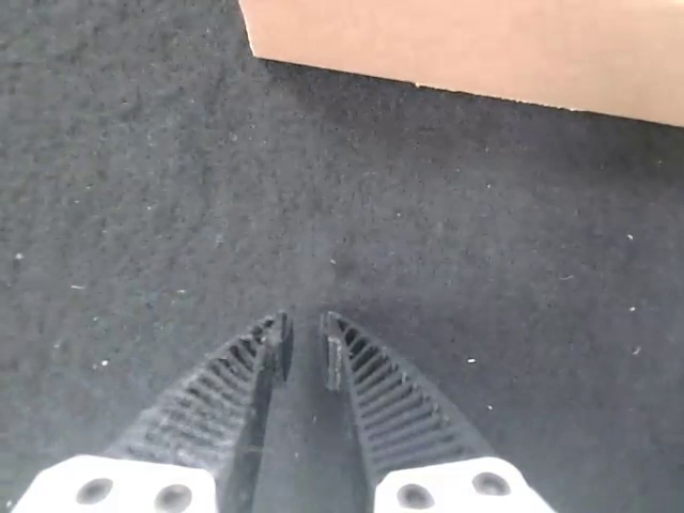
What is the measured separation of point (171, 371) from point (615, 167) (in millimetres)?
141

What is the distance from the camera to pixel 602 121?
0.148m

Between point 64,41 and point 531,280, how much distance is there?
153 mm

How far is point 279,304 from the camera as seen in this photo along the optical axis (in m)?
0.136

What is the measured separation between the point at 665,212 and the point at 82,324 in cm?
17.0

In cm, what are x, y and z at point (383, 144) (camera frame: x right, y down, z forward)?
(1.4, -3.2, 14.3)

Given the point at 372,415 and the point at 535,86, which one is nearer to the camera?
the point at 372,415

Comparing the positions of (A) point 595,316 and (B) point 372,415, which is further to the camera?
(A) point 595,316

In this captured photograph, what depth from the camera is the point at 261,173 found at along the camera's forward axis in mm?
141

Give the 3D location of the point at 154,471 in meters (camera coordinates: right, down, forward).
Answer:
(-0.029, 0.035, 0.077)

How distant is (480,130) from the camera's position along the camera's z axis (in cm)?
14.6

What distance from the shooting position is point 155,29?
0.145 meters

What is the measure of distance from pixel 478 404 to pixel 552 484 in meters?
0.029

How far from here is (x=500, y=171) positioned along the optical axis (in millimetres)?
143

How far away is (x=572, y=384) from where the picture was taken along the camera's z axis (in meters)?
0.136

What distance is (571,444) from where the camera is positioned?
134mm

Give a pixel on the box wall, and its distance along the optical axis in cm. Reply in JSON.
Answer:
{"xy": [460, 43], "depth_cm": 12.8}
